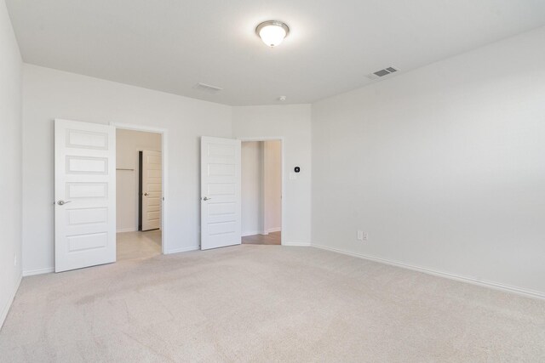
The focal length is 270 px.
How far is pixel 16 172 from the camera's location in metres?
2.95

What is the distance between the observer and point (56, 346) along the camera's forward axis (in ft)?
6.26

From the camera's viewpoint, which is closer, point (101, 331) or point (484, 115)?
point (101, 331)

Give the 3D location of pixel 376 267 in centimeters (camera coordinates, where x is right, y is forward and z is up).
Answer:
(145, 375, -120)

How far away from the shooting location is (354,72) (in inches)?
147

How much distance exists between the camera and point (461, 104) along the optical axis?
3221 millimetres

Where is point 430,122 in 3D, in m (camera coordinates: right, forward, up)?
(2.05, 3.49, 0.76)

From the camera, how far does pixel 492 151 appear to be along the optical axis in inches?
118

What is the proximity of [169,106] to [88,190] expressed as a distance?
1.80 metres

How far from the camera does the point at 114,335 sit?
6.70 feet

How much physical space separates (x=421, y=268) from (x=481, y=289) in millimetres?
693

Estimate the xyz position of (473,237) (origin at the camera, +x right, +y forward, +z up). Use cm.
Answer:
(234, 313, -65)

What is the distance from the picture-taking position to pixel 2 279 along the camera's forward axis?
7.33 feet

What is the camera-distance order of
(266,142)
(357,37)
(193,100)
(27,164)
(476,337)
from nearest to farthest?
(476,337) < (357,37) < (27,164) < (193,100) < (266,142)

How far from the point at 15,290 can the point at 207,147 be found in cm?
305

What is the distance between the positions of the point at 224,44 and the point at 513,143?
3290mm

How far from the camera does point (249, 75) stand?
379 centimetres

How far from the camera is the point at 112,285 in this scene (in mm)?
3047

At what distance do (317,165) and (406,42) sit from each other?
2442mm

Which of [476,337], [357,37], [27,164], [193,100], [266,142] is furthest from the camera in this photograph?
[266,142]

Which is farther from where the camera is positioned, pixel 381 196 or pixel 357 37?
pixel 381 196

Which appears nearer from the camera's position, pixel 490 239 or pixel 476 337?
pixel 476 337

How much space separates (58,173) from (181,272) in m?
2.05
